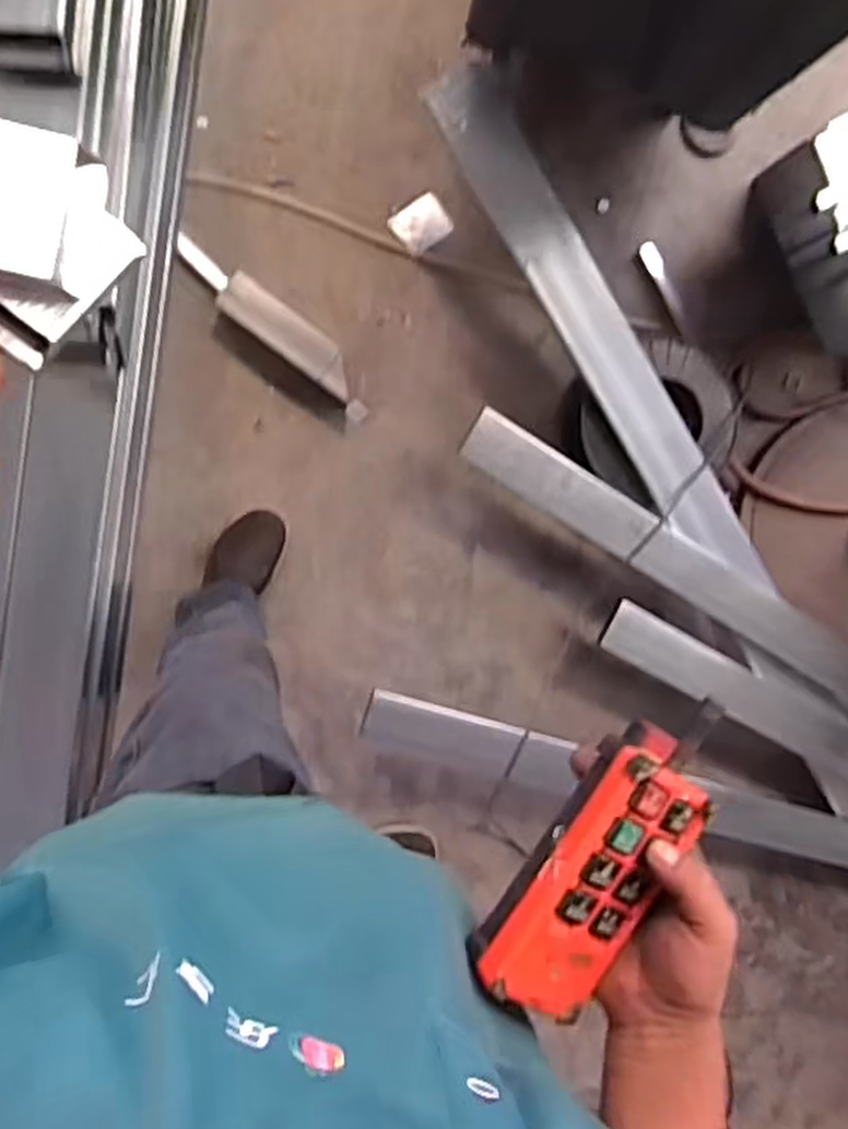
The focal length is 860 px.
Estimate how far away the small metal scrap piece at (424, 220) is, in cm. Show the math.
Edge pixels: (397, 241), (444, 208)
True size parallel to the image plane ≈ 9.2 cm
Size in the image = √((444 - 397)² + (241 - 208)²) = 57 px
Distance from the camera = focal length · true size / size in the image = 860 · 9.2 / 57 = 138.8 cm
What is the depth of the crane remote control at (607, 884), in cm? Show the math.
Edge pixels: (711, 706), (500, 1005)
True size parallel to the image plane ≈ 21.7 cm
Size in the image = √((711 - 500)² + (1005 - 706)²) = 366 px
Distance from the camera = focal length · true size / size in the image = 860 · 21.7 / 366 = 51.0 cm
